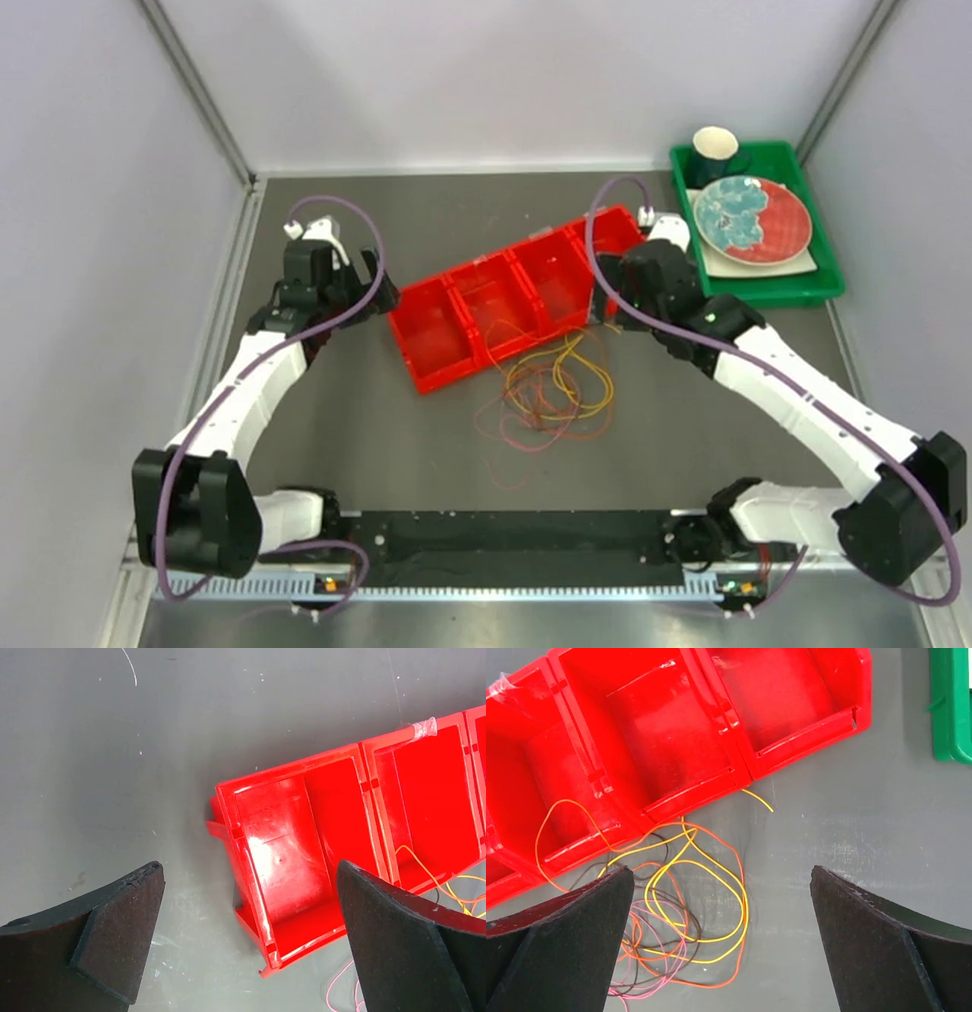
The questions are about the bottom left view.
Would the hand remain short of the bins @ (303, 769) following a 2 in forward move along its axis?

yes

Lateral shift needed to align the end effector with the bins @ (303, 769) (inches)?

right by 1.5 in

